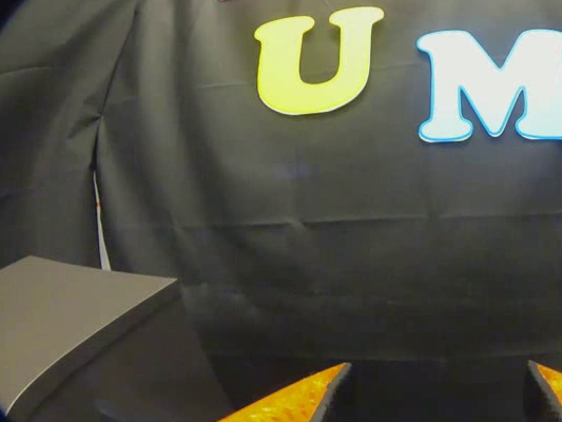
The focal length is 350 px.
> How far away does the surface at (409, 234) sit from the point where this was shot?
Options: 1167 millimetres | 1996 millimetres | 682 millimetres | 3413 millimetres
682 millimetres
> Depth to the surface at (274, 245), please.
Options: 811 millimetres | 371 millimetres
811 millimetres
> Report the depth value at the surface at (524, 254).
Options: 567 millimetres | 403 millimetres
567 millimetres
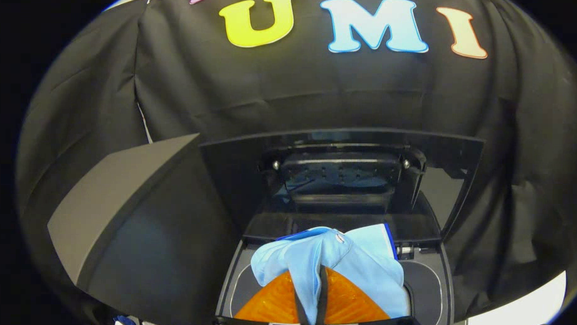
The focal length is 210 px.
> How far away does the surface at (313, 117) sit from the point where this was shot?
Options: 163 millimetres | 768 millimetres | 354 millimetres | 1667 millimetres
768 millimetres
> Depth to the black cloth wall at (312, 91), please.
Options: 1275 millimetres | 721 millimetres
721 millimetres
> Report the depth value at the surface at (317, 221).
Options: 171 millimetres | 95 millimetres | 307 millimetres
307 millimetres
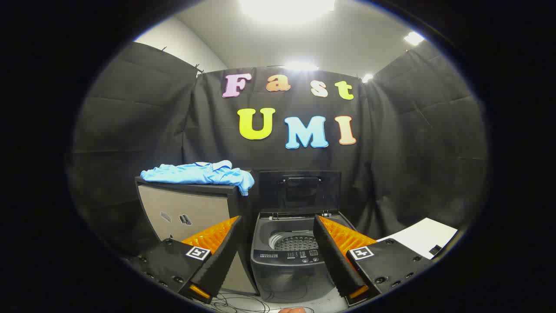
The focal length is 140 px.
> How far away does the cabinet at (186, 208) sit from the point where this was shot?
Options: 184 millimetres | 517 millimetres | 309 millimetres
309 millimetres
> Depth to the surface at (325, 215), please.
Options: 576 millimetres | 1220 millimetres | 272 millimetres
576 millimetres
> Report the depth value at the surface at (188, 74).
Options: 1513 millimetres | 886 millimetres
886 millimetres
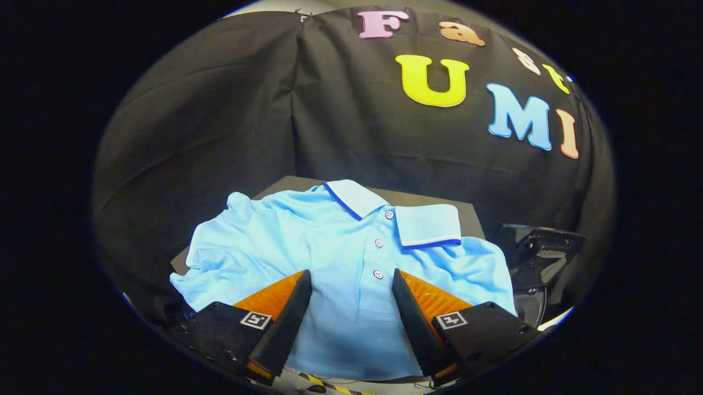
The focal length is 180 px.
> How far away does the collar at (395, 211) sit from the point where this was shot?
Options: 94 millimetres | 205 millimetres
205 millimetres
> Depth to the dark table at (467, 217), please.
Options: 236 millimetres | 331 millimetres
236 millimetres
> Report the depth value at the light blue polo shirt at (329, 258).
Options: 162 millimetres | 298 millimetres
162 millimetres
